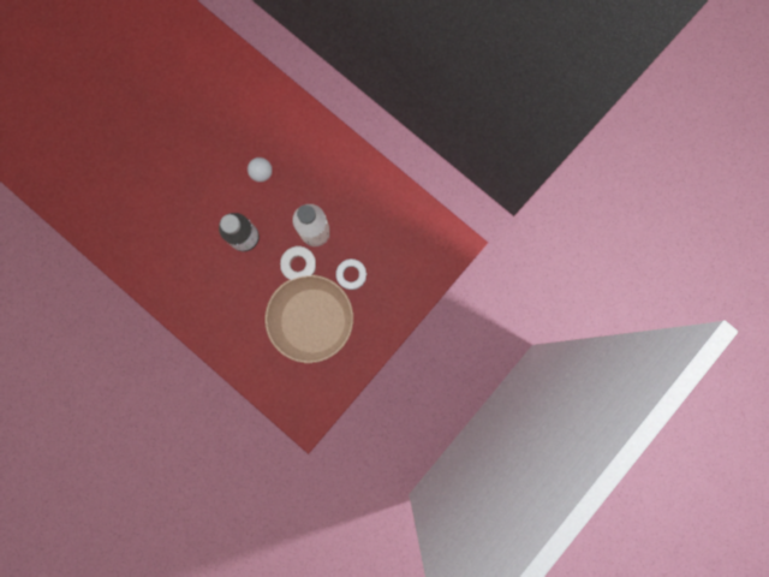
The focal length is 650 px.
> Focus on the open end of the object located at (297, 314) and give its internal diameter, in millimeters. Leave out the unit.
145
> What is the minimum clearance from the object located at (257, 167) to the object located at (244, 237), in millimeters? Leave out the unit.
76
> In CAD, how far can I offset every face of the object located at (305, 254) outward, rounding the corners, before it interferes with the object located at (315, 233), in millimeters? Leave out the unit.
11
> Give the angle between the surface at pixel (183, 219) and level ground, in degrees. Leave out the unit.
0
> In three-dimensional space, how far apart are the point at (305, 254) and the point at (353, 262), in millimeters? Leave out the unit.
88
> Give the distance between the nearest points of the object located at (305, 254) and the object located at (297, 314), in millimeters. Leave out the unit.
9
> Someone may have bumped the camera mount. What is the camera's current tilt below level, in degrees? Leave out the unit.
83
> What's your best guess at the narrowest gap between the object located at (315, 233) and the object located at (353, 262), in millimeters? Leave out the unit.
52
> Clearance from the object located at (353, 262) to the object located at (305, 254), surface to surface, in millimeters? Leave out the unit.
41
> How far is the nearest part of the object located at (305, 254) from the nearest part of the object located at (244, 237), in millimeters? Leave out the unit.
56
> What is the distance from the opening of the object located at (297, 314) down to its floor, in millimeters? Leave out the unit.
63
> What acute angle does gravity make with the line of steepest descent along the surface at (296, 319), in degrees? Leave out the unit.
90
